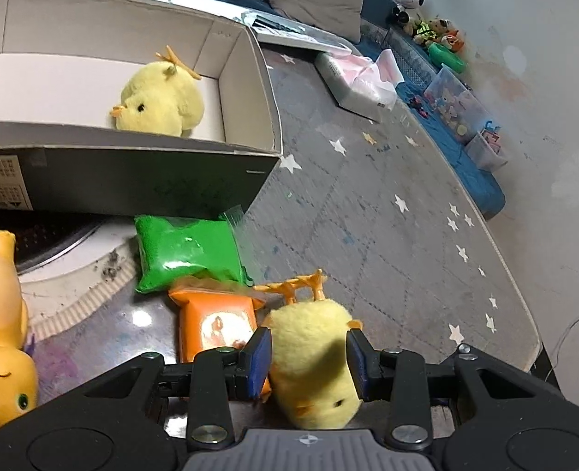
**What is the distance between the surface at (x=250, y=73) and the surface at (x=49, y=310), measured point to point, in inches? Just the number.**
8.8

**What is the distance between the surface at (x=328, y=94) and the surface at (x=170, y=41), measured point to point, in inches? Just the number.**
9.2

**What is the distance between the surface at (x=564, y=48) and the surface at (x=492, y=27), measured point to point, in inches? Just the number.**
19.3

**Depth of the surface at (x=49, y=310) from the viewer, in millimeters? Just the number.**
151

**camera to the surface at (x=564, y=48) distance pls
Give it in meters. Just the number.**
1.230

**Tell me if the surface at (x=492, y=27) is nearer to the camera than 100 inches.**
Yep.

